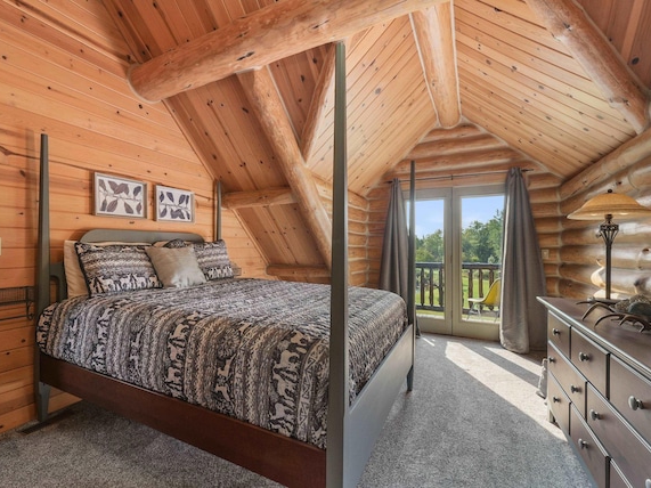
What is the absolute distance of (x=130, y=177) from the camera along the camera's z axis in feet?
8.81

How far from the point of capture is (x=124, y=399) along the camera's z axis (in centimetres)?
161

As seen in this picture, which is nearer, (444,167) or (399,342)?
(399,342)

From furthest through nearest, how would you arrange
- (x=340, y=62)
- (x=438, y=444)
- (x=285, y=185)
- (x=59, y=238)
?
1. (x=285, y=185)
2. (x=59, y=238)
3. (x=438, y=444)
4. (x=340, y=62)

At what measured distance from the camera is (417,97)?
10.5ft

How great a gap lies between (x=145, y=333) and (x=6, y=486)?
95 cm

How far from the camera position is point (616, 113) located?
202 cm

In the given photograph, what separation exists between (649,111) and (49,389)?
157 inches

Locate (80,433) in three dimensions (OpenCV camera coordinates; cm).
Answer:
(-150, 116, 191)

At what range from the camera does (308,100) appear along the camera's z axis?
8.44 ft

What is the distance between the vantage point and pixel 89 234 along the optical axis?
233cm

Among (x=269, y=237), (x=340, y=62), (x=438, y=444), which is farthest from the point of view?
(x=269, y=237)

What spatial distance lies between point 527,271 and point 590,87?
2.17 metres

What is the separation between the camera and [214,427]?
1327mm

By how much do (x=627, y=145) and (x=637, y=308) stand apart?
4.65 feet

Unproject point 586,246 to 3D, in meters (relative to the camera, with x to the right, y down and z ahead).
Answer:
(2.51, 0.03, 3.00)

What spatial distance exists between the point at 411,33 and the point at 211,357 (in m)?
2.59

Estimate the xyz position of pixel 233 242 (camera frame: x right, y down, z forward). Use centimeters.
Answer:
(-112, -2, 378)

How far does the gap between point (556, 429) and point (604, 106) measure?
2107 mm

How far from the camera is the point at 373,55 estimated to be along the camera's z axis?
2.38 metres

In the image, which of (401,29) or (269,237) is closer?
(401,29)

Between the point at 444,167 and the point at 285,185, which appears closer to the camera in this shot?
the point at 285,185

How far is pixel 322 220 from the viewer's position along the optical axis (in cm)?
327
